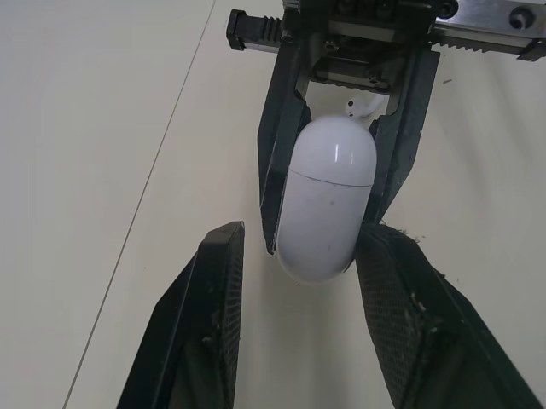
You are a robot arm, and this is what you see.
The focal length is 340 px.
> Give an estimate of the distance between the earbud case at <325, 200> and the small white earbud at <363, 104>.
Approximately 19.6 cm
